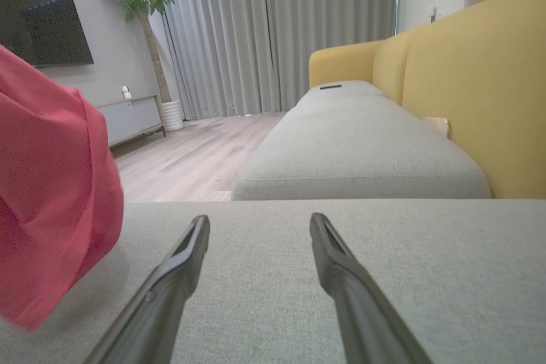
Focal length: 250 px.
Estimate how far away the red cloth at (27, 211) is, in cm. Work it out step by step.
Physical size: about 20.7 cm
Opposite edges: (27, 63), (27, 329)
Size in the image = 329 - 63 = 266 px
Distance = focal length * physical size / size in the image = 250 * 20.7 / 266 = 19.5 cm
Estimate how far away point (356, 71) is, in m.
2.363
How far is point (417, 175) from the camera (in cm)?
49.6
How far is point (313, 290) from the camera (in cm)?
21.3
